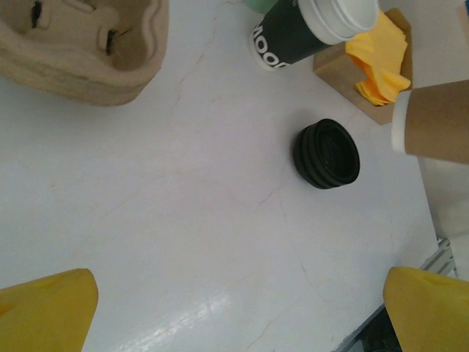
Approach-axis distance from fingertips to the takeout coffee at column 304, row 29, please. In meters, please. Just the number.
0.269

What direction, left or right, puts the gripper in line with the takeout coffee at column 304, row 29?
right

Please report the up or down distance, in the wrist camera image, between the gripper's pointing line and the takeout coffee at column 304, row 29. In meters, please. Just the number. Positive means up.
+0.080

